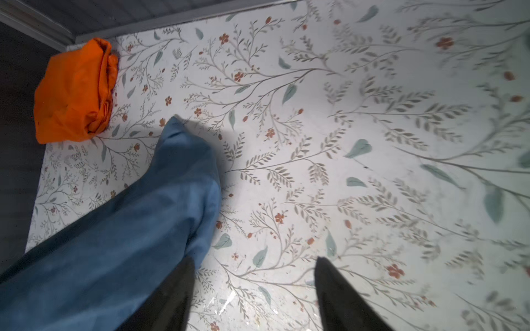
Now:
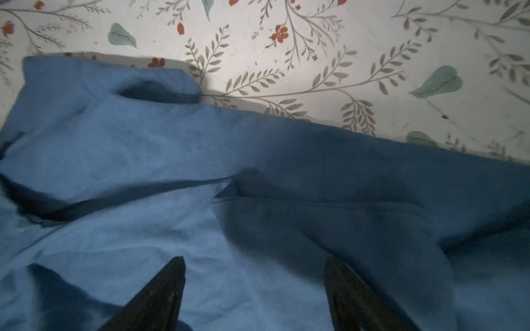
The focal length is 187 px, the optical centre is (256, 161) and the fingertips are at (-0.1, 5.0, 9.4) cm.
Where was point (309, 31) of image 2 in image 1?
[285, 130]
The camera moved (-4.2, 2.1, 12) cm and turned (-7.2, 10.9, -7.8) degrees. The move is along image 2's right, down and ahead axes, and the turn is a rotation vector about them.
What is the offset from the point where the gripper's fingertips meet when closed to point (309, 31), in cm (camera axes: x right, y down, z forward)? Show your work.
Match in image 1: (285, 130)
Lens distortion: small
Without the rotation = (285, 130) rotated by (7.2, -10.9, 7.8) degrees = (255, 108)
Shift in y = 108 − 31 = 77 px
Pixels from centre = 108 − 161 = -53 px
Depth = (focal length × move down − pixels from centre × move ahead) ÷ shift = (187 × 2.1 − (-53) × 12) ÷ 77 = (392.7 − (-636)) ÷ 77 = 1028.7 ÷ 77 = 13.4 cm
Right of the camera ≈ 3.9 cm
Down from the camera ≈ -8.7 cm
Offset = (right, down, depth) − fingertips = (3.9, -8.7, 13.4) − (-0.1, 5.0, 9.4) = (4.0, -13.7, 4.0) cm
Between the fingers? no
